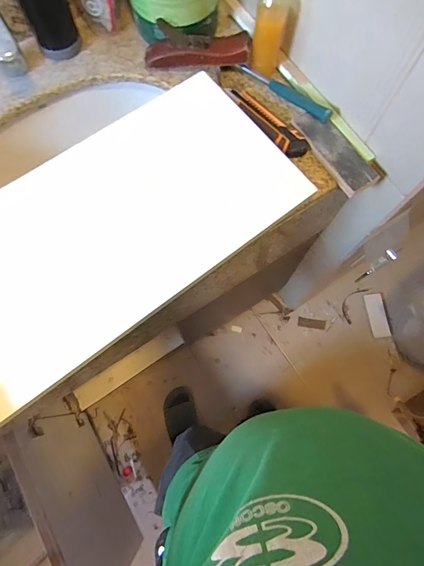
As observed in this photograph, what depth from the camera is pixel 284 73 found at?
0.664 metres

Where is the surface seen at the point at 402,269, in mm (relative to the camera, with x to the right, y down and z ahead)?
(791, -54, 1417)

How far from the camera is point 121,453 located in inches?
50.07

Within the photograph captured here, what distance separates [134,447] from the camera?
1.276m

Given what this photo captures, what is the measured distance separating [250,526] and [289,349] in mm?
1219

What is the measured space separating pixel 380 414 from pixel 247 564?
1.341m

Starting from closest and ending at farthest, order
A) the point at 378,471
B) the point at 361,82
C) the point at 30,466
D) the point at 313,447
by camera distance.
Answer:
the point at 378,471
the point at 313,447
the point at 361,82
the point at 30,466

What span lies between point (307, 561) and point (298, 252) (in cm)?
124.6

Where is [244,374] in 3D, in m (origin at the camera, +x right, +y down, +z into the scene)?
(0.132, 0.365, 1.371)

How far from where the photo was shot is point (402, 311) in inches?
55.84

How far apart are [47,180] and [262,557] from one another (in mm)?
628

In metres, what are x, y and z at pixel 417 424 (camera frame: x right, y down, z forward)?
(0.410, 0.283, 0.676)

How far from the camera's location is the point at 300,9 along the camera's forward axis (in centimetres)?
58.3

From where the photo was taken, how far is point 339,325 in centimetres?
141.2

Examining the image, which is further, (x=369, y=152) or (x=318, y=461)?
(x=369, y=152)

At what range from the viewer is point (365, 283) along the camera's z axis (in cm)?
146.7

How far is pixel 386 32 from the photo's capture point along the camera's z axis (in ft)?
1.558

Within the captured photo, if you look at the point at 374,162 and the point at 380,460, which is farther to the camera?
the point at 374,162

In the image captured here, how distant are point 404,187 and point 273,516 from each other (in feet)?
1.849

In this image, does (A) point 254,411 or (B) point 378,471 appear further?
(A) point 254,411

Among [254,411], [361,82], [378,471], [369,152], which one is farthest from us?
[254,411]

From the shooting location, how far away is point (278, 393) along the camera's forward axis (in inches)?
53.63

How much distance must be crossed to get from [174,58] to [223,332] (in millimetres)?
977
